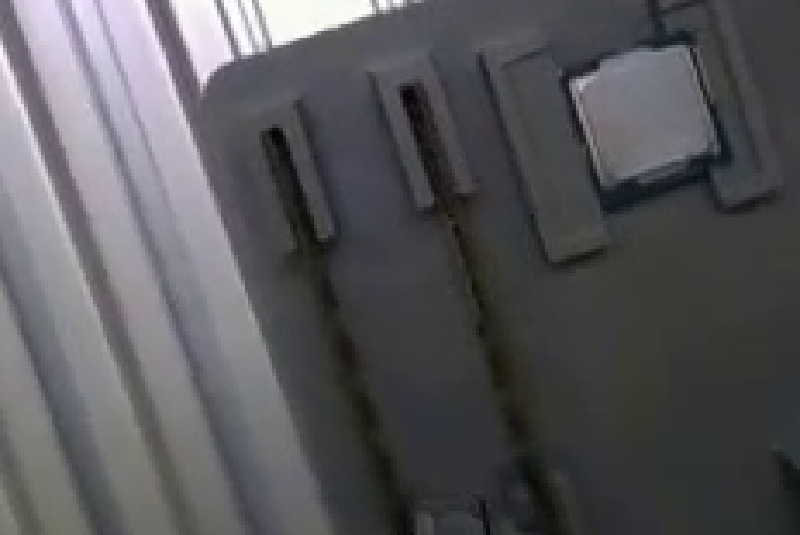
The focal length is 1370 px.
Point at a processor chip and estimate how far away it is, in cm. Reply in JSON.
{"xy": [653, 122], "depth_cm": 34.8}
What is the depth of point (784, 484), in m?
0.364
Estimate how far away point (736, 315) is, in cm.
36.1
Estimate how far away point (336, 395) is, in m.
0.358
